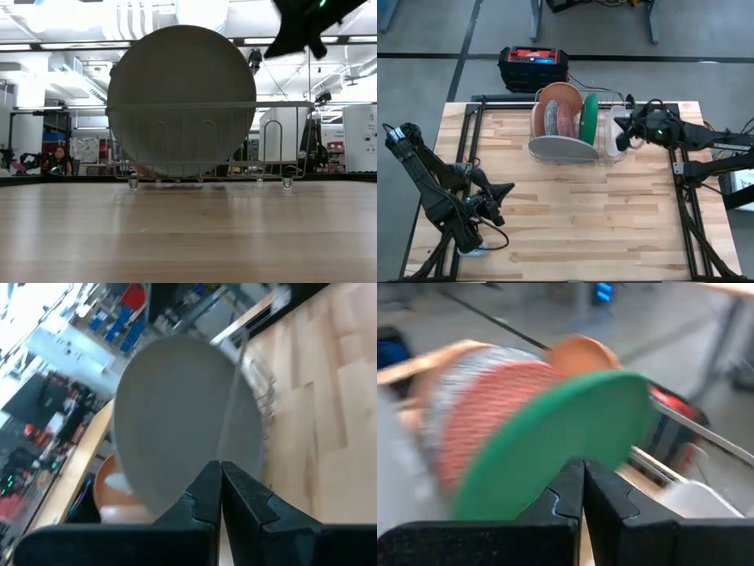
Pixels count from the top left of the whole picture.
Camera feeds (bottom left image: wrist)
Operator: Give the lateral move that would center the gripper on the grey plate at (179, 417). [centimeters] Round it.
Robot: left 4 cm
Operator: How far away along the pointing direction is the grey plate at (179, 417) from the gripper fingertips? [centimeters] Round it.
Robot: approx. 23 cm
